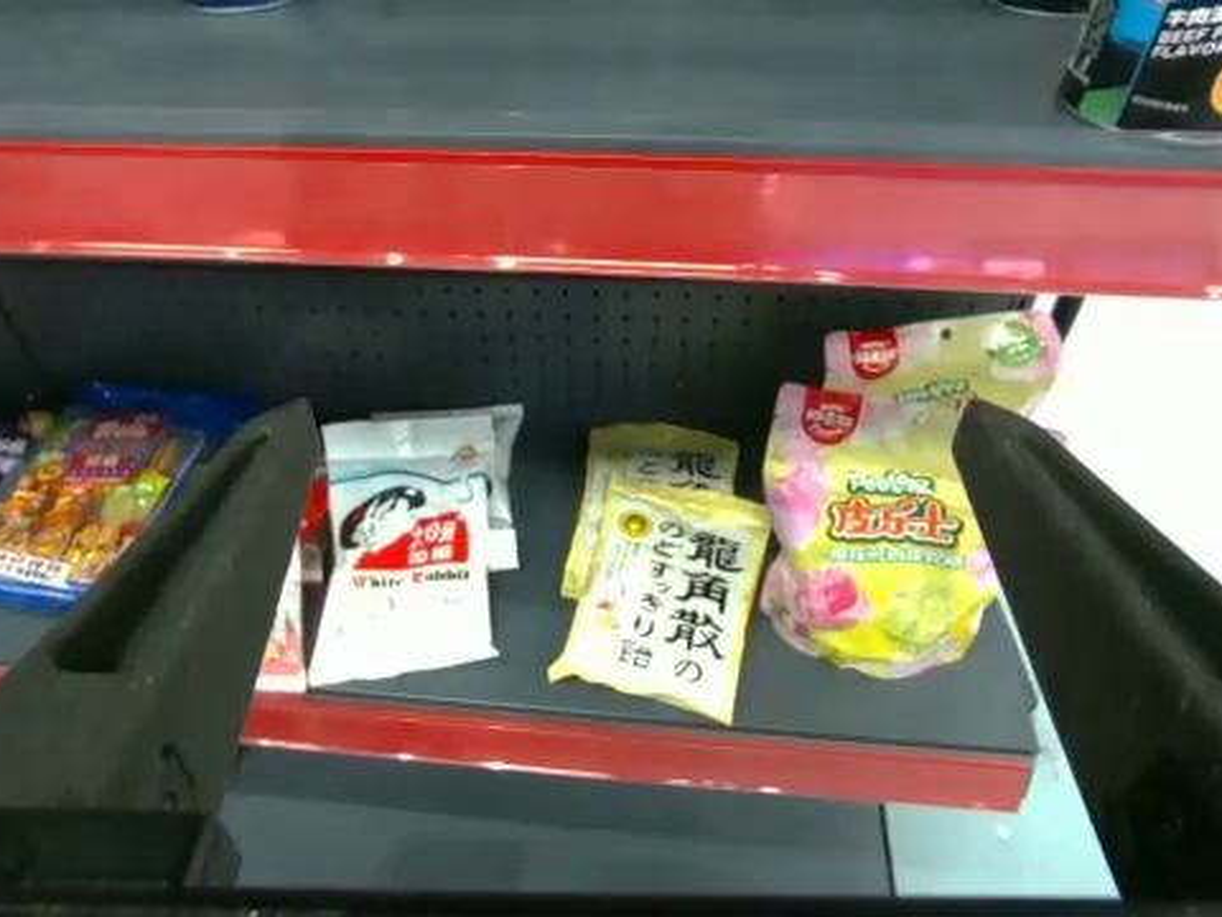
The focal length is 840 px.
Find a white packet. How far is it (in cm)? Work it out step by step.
Location: (408, 599)
Edge pixels: (335, 552), (486, 550)
Apparent span = sqrt((486 - 335)^2 + (552 - 550)^2) = 151 px
Real span: about 11.6 cm
Distance = focal length * real span / apparent span = 840 * 11.6 / 151 = 64.5 cm
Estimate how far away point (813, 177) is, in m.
0.28
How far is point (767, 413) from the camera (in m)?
0.75
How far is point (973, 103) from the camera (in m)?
0.30
